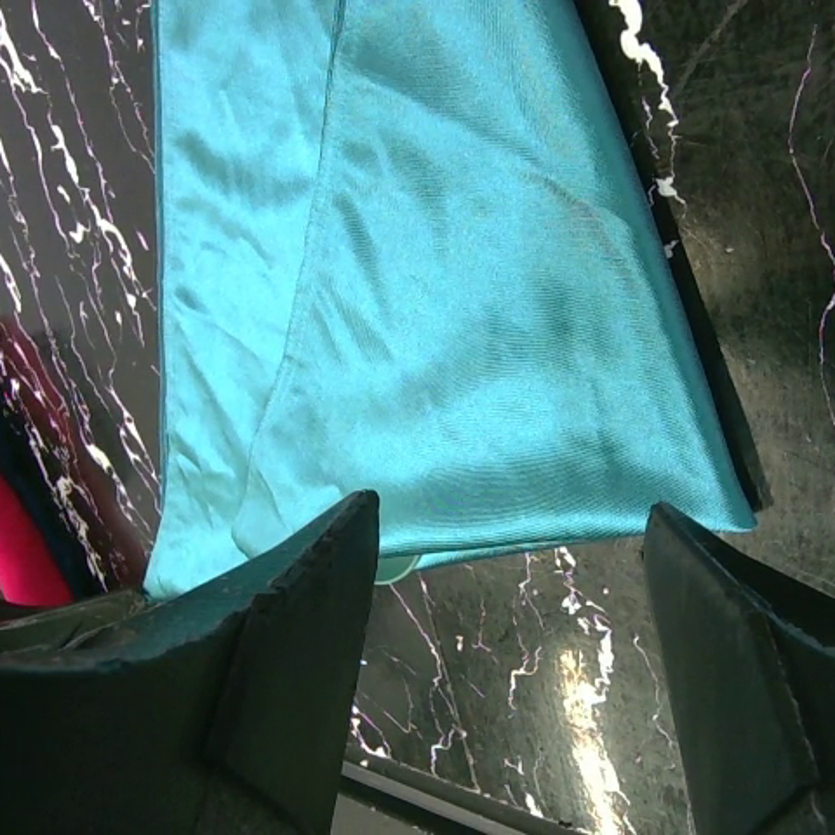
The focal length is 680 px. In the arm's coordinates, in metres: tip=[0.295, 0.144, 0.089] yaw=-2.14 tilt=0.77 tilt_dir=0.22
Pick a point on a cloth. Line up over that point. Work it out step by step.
Cloth: at (421, 308)
Spot straight below the gripper: (634, 423)
Offset right in the picture ≈ -0.084 m
Offset up in the picture ≈ 0.024 m
Picture right, in the arm's axes = (cos(yaw), sin(yaw)) = (cos(-2.14), sin(-2.14)) = (-0.539, -0.842)
Picture up, in the arm's axes = (-sin(yaw), cos(yaw)) = (0.842, -0.539)
Move = offset right × picture right + offset up × picture up = -0.084 × (-0.539, -0.842) + 0.024 × (0.842, -0.539) = (0.065, 0.058) m
Goal = tip + move = (0.295, 0.144) + (0.065, 0.058) = (0.360, 0.202) m
Distance to move = √(0.065² + 0.058²) = 0.087 m
Lined up already (within 0.02 m)? 0.087 ≥ 0.02, so no
